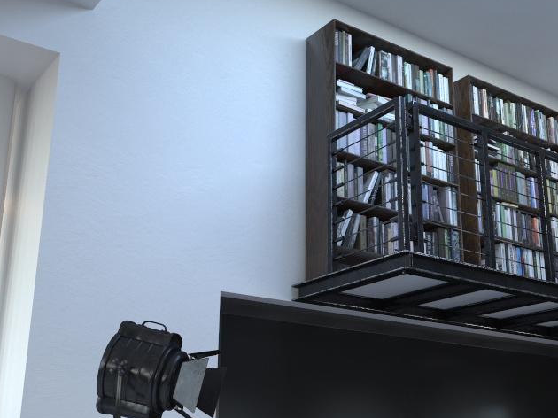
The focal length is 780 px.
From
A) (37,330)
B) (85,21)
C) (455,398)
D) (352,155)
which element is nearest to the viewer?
(37,330)

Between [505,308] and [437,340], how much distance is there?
0.67 meters

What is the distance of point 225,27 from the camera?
4.70 m

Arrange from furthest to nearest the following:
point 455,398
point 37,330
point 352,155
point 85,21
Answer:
1. point 455,398
2. point 352,155
3. point 85,21
4. point 37,330

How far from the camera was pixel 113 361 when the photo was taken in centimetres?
301

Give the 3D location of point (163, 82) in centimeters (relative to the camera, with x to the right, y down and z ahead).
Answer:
(-63, -69, 435)

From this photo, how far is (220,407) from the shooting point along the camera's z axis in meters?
4.16

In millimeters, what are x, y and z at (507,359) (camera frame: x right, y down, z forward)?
(1634, 1076, 5531)

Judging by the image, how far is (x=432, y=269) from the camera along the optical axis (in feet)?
12.6

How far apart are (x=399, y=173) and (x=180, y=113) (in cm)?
128

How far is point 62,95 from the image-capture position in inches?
157

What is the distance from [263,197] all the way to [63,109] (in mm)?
1209

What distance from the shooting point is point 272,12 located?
495cm

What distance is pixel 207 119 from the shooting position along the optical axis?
14.6ft

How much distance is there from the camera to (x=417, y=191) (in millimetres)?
3921

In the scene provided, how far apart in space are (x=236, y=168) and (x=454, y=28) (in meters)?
2.15

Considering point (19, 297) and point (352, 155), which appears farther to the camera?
point (352, 155)

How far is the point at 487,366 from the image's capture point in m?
5.40

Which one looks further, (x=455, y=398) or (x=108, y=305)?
(x=455, y=398)

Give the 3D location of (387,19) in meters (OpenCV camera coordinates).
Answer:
(0.76, -1.33, 5.51)

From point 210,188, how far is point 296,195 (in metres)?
0.58

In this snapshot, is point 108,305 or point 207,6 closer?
point 108,305

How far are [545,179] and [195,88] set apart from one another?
6.91 ft
